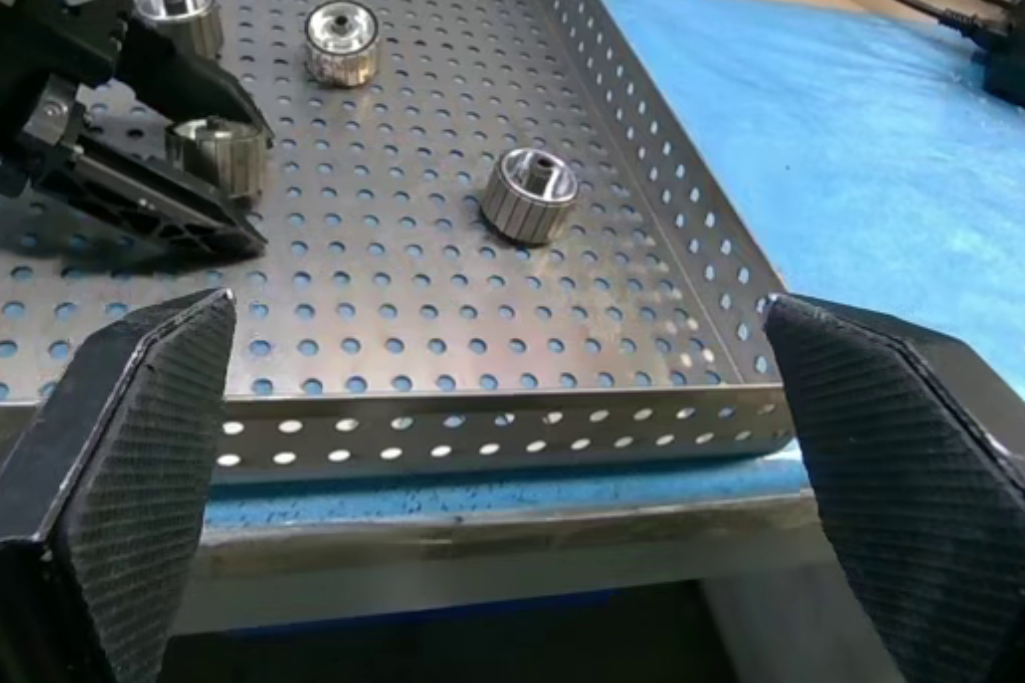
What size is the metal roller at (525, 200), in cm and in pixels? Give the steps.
Physical span: about 3.6 cm
Endpoints: (508, 235), (549, 153)
Apparent span = sqrt((549 - 508)^2 + (235 - 153)^2) = 92 px
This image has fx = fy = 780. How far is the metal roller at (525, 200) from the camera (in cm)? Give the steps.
Depth = focal length * physical span / apparent span = 780 * 3.6 / 92 = 30.5 cm
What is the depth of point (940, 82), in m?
0.512
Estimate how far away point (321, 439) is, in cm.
20.5
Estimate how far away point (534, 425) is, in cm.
21.9
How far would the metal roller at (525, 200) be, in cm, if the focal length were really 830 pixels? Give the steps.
Depth = focal length * physical span / apparent span = 830 * 3.6 / 92 = 32.5 cm
